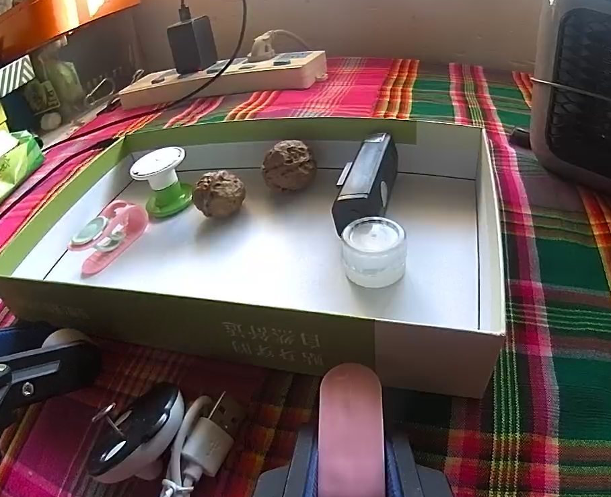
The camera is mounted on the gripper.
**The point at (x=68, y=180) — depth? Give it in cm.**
Its depth is about 33.4 cm.

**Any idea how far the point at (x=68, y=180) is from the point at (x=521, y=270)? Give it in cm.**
Around 36.3 cm, point to point.

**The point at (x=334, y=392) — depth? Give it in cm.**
About 10.7 cm from the camera.

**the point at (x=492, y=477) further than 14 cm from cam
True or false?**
False

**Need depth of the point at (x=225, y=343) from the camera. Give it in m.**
I'd say 0.140 m.

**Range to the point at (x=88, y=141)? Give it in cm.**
It's about 41.4 cm away.

